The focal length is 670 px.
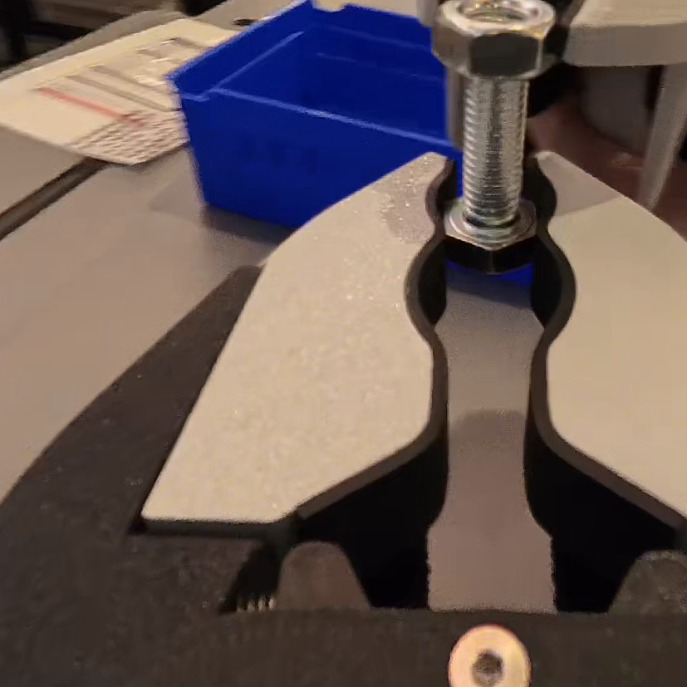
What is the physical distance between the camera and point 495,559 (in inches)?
12.59

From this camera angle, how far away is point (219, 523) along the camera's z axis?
72 millimetres

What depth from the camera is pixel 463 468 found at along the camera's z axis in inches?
13.90

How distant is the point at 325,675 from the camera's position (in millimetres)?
56

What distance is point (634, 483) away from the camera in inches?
2.61

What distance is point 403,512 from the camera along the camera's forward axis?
0.077 meters
